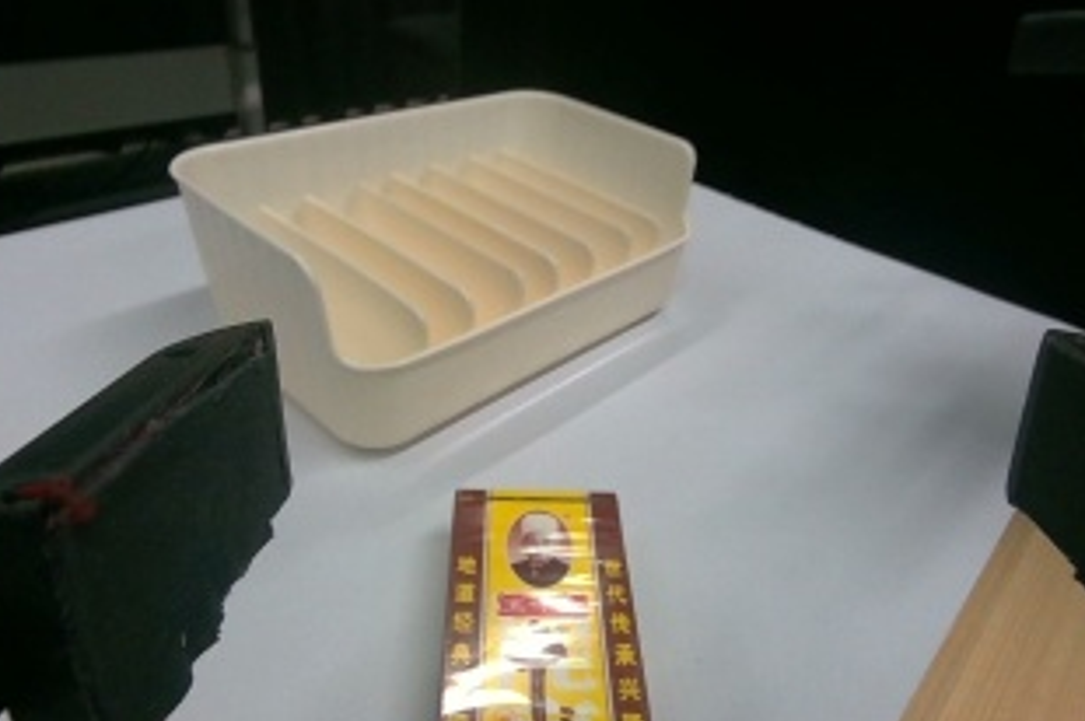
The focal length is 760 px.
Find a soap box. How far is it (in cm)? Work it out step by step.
Position in the image: (544, 635)
Opposite edges: (446, 617), (635, 617)
Size in the image = 635 - 446 = 189 px
Physical size ≈ 5.8 cm
Distance from the camera = focal length × physical size / size in the image = 760 × 5.8 / 189 = 23.3 cm
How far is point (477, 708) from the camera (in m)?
0.204
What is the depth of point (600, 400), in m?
0.365
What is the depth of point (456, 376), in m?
0.317
